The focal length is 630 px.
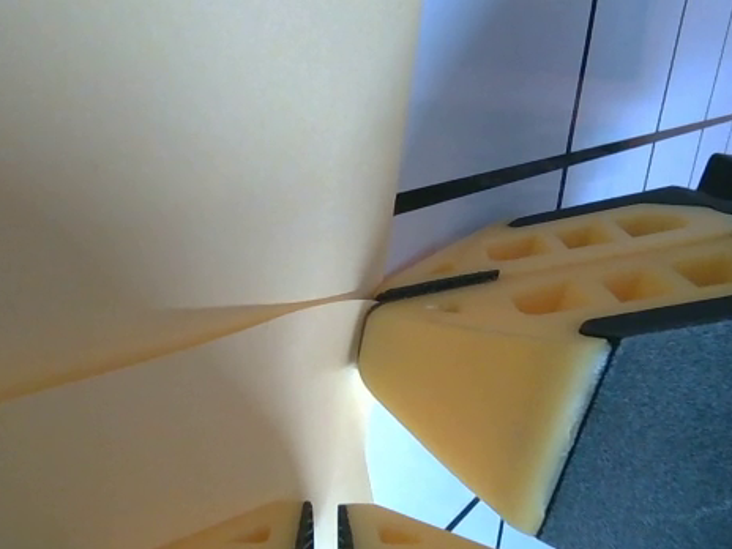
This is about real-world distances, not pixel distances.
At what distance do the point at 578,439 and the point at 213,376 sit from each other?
0.169 feet

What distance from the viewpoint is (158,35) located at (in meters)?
0.067

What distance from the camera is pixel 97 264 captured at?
6.8 cm

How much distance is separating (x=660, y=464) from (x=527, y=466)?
18 mm

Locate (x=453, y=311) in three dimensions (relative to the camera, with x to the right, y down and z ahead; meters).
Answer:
(0.014, 0.006, 0.103)

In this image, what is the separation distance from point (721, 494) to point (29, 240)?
0.098 metres

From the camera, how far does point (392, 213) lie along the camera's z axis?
0.111m

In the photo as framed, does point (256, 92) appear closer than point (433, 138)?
Yes

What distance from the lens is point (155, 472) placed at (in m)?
0.081

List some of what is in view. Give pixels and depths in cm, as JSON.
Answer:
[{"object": "sheet", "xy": [100, 158], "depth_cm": 6.5}]

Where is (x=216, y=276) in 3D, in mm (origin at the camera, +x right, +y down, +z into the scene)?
(-20, 0, 81)

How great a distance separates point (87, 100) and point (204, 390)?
0.040 meters

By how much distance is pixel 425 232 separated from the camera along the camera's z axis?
12.4 cm

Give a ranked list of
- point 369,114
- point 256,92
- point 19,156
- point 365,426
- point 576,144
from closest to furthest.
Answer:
point 19,156, point 256,92, point 369,114, point 365,426, point 576,144

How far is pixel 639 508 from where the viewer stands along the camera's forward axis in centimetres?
9.3

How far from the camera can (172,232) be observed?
74 millimetres

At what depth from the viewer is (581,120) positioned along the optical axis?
18.2 cm

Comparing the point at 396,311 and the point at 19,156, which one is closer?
the point at 19,156
